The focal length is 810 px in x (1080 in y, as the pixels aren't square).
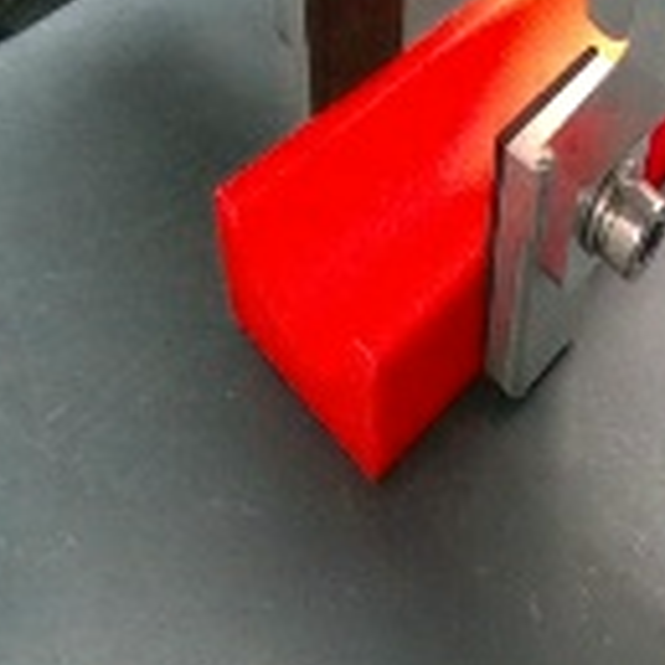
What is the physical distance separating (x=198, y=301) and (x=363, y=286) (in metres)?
0.04

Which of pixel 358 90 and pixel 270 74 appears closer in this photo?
pixel 358 90

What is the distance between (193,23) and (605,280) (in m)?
0.11

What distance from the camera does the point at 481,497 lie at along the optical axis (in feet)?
0.42

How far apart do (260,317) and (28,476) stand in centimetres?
4.3

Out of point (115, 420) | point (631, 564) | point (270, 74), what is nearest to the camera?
point (631, 564)

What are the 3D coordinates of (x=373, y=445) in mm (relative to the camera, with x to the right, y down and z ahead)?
(7, 14, 130)

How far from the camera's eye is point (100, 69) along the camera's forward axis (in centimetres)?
19.5

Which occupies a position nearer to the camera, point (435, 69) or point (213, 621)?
point (213, 621)

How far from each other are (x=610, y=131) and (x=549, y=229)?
1.4 cm

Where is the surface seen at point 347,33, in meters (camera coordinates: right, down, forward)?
(0.003, -0.045, 0.164)

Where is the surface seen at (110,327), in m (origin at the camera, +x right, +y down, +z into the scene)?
(-0.041, 0.000, 0.153)

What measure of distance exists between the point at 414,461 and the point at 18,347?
7.5cm

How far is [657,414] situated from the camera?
13.4 cm

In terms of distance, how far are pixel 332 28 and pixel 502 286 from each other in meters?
0.06

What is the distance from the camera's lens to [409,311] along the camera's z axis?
0.13 metres

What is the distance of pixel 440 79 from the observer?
156 mm

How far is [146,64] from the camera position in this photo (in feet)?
0.64

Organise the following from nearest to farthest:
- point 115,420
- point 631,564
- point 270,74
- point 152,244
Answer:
point 631,564 → point 115,420 → point 152,244 → point 270,74

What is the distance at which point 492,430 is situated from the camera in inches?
5.33

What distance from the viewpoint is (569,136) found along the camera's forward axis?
117 mm

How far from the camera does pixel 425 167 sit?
145mm

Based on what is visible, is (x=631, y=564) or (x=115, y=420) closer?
(x=631, y=564)
